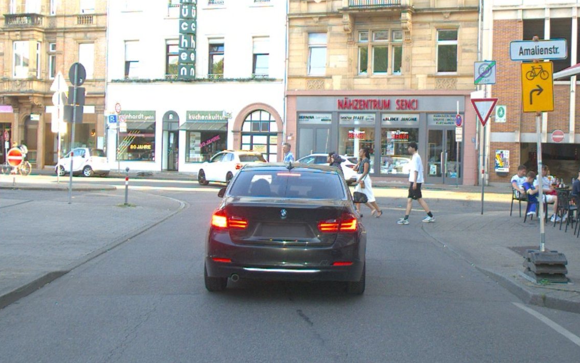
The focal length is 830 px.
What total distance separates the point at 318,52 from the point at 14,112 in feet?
64.5

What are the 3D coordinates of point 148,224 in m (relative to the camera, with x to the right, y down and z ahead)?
(-3.06, 0.89, 18.30)

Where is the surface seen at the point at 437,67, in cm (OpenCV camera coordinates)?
(761, -560, 4264)

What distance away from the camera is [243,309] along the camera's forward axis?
8.28 m

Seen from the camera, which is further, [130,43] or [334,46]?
[130,43]

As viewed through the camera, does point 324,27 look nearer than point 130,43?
Yes

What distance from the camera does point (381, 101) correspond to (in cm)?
4360

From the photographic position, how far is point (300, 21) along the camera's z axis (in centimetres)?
4540

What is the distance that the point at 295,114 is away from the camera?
1798 inches

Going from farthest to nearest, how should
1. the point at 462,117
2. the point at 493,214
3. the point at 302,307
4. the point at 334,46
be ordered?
the point at 334,46 → the point at 462,117 → the point at 493,214 → the point at 302,307

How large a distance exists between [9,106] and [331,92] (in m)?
21.9

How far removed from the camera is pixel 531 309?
8.83 m

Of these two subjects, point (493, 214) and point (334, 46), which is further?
point (334, 46)

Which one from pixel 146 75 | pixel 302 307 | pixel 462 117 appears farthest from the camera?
pixel 146 75

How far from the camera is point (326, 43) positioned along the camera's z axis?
45.1 meters

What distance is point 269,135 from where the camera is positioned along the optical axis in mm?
46516

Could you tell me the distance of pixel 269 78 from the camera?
46212mm

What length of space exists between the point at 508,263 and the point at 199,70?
3698cm

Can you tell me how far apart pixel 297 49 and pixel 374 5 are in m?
5.21

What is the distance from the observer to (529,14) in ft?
133

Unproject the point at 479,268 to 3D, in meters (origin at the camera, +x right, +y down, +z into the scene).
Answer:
(2.80, 1.23, 12.15)

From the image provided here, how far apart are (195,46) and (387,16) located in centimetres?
1128

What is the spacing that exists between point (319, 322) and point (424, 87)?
36.3 meters
